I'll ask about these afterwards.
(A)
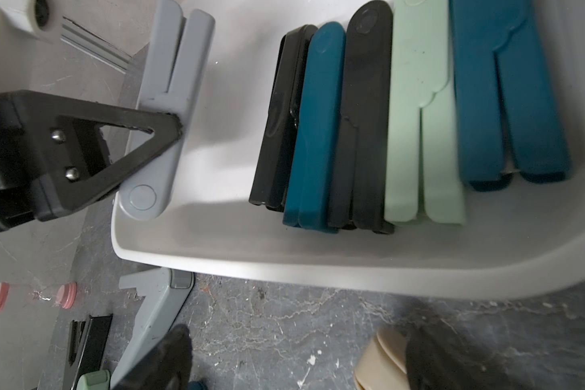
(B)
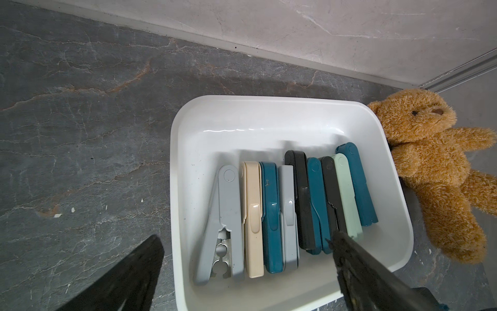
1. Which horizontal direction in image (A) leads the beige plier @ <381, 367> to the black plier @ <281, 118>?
left
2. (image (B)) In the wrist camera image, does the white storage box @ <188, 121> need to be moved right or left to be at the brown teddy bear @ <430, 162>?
right
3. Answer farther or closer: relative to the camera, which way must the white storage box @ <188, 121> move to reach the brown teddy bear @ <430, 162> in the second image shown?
farther
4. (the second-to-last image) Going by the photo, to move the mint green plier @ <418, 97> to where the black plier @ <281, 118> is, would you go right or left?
left
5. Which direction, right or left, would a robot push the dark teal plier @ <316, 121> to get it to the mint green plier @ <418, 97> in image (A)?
right
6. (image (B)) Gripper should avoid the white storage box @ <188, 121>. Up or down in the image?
down
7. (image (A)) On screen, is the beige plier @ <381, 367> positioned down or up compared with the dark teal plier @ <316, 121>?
down
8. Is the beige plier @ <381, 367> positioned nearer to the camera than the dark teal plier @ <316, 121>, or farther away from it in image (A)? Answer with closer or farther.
closer
